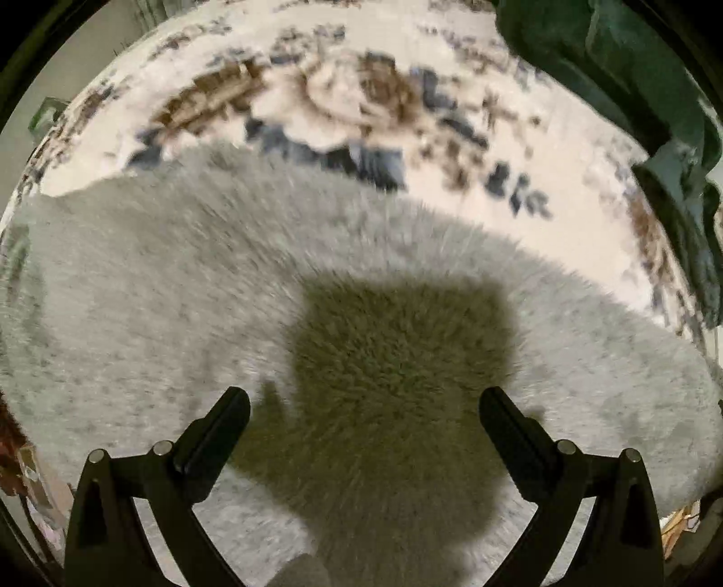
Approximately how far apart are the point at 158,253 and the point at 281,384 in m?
0.10

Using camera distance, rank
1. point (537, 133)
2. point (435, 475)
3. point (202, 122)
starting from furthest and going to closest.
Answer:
point (537, 133) → point (202, 122) → point (435, 475)

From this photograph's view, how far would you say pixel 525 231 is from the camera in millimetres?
175

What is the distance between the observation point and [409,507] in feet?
0.35

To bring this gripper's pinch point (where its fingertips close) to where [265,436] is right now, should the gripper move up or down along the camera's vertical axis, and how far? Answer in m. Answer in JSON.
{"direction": "down", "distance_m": 0.026}

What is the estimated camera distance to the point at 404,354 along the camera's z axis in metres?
0.13

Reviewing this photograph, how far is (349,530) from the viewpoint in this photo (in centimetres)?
9.9

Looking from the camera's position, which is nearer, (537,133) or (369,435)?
(369,435)

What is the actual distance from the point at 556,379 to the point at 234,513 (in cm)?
18.8

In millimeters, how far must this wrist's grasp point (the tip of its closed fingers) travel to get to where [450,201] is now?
133

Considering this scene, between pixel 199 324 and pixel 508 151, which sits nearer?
pixel 199 324

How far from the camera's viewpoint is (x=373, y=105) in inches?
8.01

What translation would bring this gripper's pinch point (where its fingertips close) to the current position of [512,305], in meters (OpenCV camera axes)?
(0.082, -0.035, 0.006)

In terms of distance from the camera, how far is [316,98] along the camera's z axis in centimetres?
20.1

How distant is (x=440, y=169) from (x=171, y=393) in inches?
8.91

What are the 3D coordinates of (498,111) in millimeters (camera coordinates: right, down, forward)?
(145, -210, 218)

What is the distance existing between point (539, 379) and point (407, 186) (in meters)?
0.15

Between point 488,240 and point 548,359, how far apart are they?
3.08 inches

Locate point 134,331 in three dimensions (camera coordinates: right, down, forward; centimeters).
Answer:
(-12.6, 1.4, 11.1)

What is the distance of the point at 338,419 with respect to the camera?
116 mm

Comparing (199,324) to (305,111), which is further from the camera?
(305,111)

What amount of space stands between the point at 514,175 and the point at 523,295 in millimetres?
123

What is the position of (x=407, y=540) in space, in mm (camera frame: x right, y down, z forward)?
(22, 120, 101)

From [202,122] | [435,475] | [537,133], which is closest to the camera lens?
[435,475]

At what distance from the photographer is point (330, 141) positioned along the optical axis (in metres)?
0.18

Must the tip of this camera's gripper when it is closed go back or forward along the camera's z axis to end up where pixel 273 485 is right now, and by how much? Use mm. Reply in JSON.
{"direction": "back", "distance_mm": 27}

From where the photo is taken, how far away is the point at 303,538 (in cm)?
9.4
